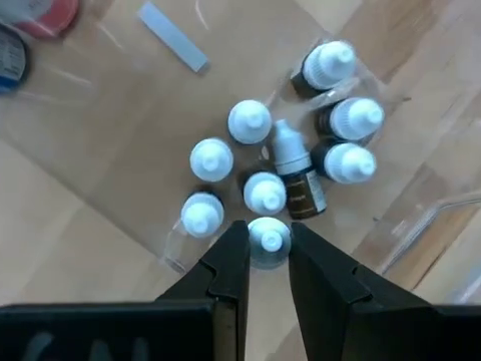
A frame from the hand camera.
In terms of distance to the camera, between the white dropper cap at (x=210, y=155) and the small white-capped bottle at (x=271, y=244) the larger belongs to the white dropper cap.
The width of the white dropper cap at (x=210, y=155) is 1.8 cm.
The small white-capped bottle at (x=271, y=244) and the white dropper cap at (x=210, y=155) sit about 5.4 cm from each other.
